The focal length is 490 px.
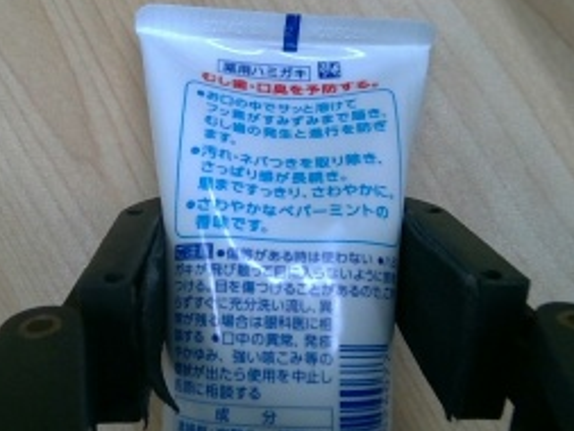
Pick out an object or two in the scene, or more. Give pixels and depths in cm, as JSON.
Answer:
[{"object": "white toothpaste tube", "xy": [284, 200], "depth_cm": 8.1}]

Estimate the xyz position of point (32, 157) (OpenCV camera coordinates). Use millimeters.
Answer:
(-57, -13, 105)

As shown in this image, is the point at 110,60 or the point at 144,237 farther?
the point at 110,60

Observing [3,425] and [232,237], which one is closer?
[3,425]

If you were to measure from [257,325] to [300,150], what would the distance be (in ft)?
0.095

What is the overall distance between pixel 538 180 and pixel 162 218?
8.4 cm

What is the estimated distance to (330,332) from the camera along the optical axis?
8.0cm

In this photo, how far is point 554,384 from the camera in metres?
0.061

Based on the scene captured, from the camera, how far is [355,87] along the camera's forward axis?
0.083 m

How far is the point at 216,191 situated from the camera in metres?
0.080

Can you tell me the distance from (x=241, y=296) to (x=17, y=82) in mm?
73

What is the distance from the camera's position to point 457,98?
114 millimetres

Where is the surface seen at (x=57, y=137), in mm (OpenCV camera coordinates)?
(-52, -18, 106)

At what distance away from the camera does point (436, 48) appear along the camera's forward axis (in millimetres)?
114

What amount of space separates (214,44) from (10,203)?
0.061 m

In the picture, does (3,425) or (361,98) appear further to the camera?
(361,98)

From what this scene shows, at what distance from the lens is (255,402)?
0.258ft

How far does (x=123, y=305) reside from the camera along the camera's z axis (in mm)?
65
